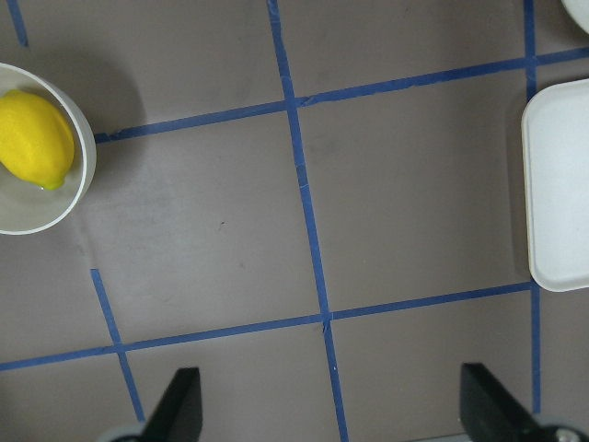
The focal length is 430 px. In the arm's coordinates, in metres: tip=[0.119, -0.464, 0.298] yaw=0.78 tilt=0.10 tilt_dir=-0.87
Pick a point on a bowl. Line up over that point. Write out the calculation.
Bowl: at (38, 214)
Where the gripper would land: (309, 215)
Gap right in the image ≈ -0.271 m
Gap up in the image ≈ 0.015 m
Image right, in the arm's axes = (cos(yaw), sin(yaw)) = (cos(0.78), sin(0.78)) = (0.711, 0.703)
Image up, in the arm's axes = (-sin(yaw), cos(yaw)) = (-0.703, 0.711)
Move = gap right · image right + gap up · image up = -0.271 · (0.711, 0.703) + 0.015 · (-0.703, 0.711) = (-0.203, -0.180) m
New position = tip + move = (0.119, -0.464) + (-0.203, -0.180) = (-0.084, -0.644) m
Length of the move = √((-0.203)² + (-0.180)²) = 0.271 m
Lined up before the move (within 0.02 m)? 0.271 ≥ 0.02, so no
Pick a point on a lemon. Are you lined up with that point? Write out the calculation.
Lemon: at (36, 135)
Where the gripper would land: (309, 215)
Gap right in the image ≈ -0.244 m
Gap up in the image ≈ 0.091 m
Image right, in the arm's axes = (cos(yaw), sin(yaw)) = (cos(0.78), sin(0.78)) = (0.711, 0.703)
Image up, in the arm's axes = (-sin(yaw), cos(yaw)) = (-0.703, 0.711)
Move = gap right · image right + gap up · image up = -0.244 · (0.711, 0.703) + 0.091 · (-0.703, 0.711) = (-0.237, -0.107) m
New position = tip + move = (0.119, -0.464) + (-0.237, -0.107) = (-0.118, -0.571) m
Length of the move = √((-0.237)² + (-0.107)²) = 0.260 m
Lined up (within 0.02 m)? 0.260 ≥ 0.02, so no
